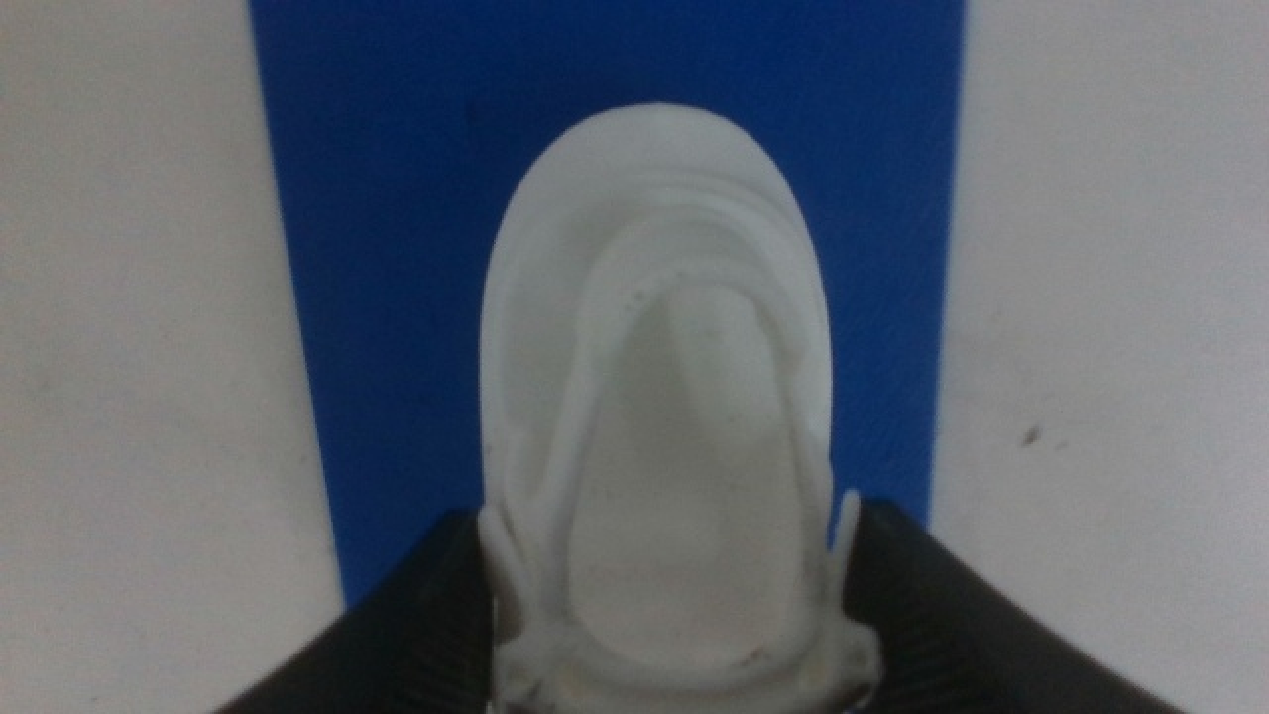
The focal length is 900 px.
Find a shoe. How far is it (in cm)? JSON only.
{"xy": [667, 574], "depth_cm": 14.2}
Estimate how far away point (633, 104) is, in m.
0.147
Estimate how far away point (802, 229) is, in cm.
15.2
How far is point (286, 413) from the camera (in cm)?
16.0
